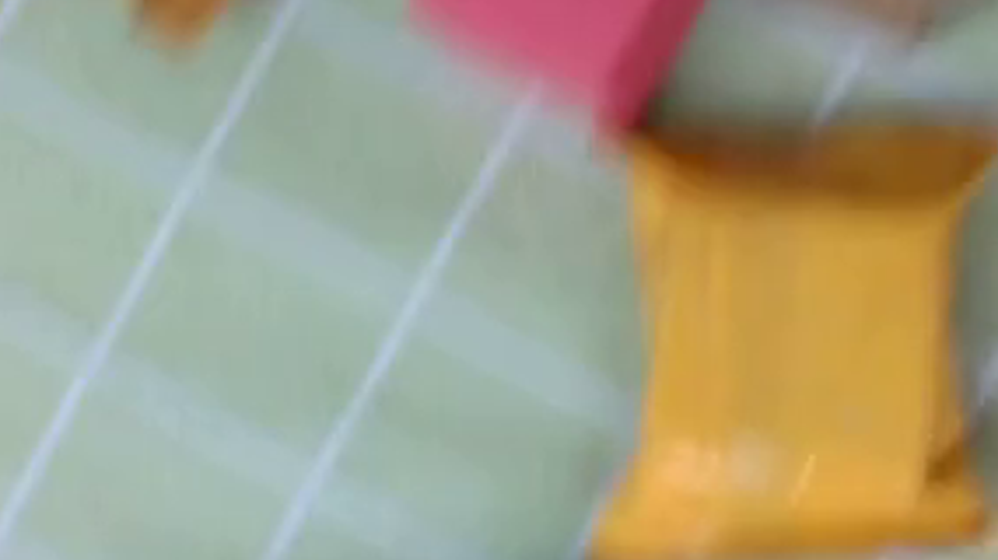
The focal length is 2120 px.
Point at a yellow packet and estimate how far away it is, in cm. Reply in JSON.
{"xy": [800, 341], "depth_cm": 34.4}
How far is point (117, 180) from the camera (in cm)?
40.3
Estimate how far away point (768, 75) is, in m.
0.385
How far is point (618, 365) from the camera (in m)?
0.387
